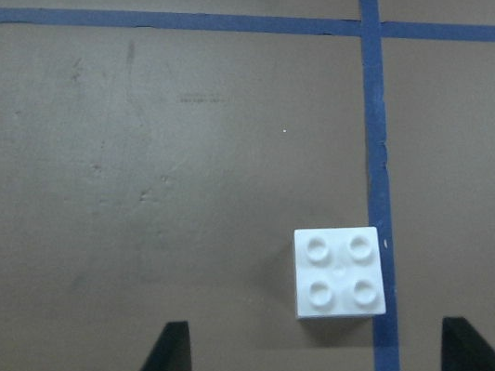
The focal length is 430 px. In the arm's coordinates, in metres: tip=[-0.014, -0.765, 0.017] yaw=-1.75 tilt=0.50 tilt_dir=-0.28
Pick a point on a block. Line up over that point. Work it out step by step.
Block: at (340, 272)
Going straight down, the gripper lands at: (310, 334)
Offset right in the picture: about 0.010 m
Offset up in the picture: about 0.020 m
Picture right, in the arm's axes = (cos(yaw), sin(yaw)) = (cos(-1.75), sin(-1.75)) = (-0.178, -0.984)
Picture up, in the arm's axes = (-sin(yaw), cos(yaw)) = (0.984, -0.178)
Move = offset right * picture right + offset up * picture up = 0.010 * (-0.178, -0.984) + 0.020 * (0.984, -0.178) = (0.018, -0.013) m
New position = tip + move = (-0.014, -0.765) + (0.018, -0.013) = (0.004, -0.778) m
Distance to move = sqrt(0.018^2 + (-0.013)^2) = 0.022 m
Lined up already (within 0.02 m)? 0.022 >= 0.02, so no
